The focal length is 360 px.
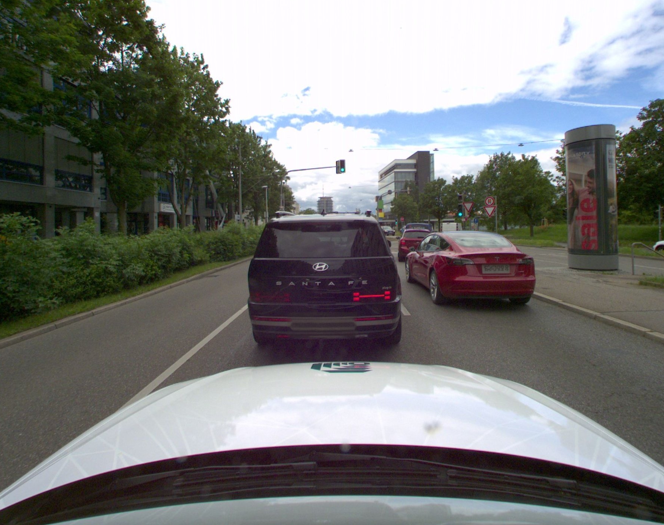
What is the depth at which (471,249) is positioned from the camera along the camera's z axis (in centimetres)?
634

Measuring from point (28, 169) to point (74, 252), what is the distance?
14.1 m

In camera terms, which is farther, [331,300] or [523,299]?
[523,299]

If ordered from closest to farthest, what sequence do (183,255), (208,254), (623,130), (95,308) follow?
(95,308), (183,255), (208,254), (623,130)

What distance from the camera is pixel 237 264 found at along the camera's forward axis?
1674cm

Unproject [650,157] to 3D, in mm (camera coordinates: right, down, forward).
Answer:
(27442, -8990, 29975)

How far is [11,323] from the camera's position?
631cm

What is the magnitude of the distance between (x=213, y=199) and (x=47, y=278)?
40.0m

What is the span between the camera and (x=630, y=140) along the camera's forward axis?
32.7 m

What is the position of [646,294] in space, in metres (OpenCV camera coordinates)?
(6.36, 0.61, 7.32)

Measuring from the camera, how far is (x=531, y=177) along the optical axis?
42.9 metres

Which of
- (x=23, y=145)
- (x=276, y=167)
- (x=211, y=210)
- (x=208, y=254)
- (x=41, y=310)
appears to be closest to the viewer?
(x=41, y=310)

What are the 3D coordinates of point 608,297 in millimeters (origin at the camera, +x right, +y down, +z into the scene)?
(5432, 648, 7131)

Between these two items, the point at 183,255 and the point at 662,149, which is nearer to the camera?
the point at 183,255

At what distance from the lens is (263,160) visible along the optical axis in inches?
1792

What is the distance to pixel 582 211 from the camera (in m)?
12.0

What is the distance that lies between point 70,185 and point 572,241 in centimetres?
2544

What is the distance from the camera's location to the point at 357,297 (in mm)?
3988

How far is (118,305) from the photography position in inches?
321

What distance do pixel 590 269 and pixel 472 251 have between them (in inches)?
334

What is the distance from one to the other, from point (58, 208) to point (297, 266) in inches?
1062

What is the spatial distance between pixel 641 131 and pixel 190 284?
39.9m

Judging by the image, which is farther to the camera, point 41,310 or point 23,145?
point 23,145
